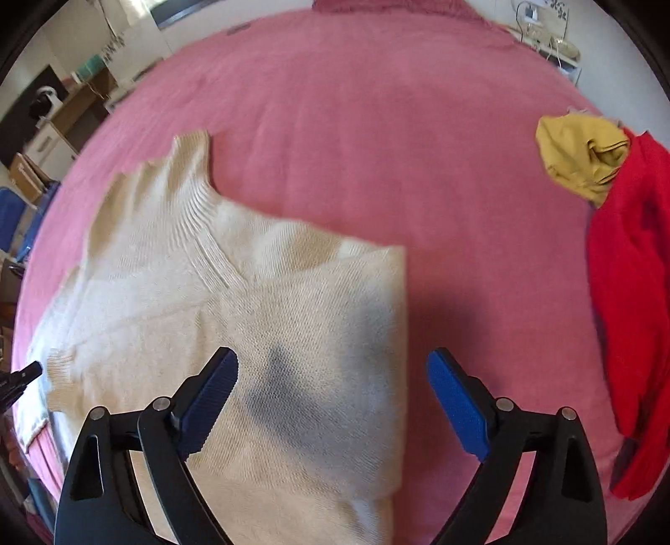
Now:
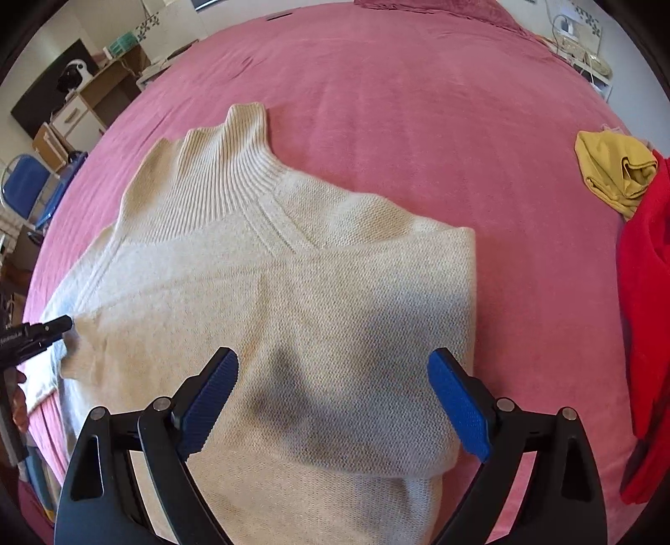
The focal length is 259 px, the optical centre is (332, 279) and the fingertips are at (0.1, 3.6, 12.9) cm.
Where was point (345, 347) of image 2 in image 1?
[275, 378]
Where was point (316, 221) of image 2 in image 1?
[245, 253]
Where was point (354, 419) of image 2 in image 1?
[289, 445]
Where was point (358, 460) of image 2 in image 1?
[297, 483]
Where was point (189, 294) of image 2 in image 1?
[144, 331]
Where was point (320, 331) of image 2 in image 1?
[252, 364]
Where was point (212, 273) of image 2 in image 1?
[160, 310]
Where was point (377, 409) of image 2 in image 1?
[309, 436]
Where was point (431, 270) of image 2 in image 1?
[353, 297]
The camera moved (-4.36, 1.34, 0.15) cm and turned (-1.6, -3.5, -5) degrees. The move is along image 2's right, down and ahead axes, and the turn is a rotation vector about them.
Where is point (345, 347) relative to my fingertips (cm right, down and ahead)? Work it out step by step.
Same point in image 1: (275, 378)
Lens distortion: too large to triangulate
Estimated depth ≈ 15.3 cm
Right of the camera = (x - centre x) · depth / focal length = (345 - 332) · 15.3 / 259 = 0.8 cm
Down from the camera = (y - centre y) · depth / focal length = (347 - 279) · 15.3 / 259 = 4.0 cm
From the fingertips = (right, down, depth) - fingertips = (0.8, 4.0, 15.3) - (0.1, 3.6, 12.9) = (0.7, 0.4, 2.4) cm
Between the fingers? no
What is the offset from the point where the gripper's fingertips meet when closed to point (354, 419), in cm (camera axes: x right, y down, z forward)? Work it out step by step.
Same point in image 1: (289, 445)
Lens distortion: too large to triangulate
Estimated depth ≈ 13.6 cm
Right of the camera ≈ 1.3 cm
Down from the camera ≈ 8.2 cm
From the fingertips = (right, down, depth) - fingertips = (1.3, 8.2, 13.6) - (0.1, 3.6, 12.9) = (1.2, 4.6, 0.7) cm
Between the fingers? no
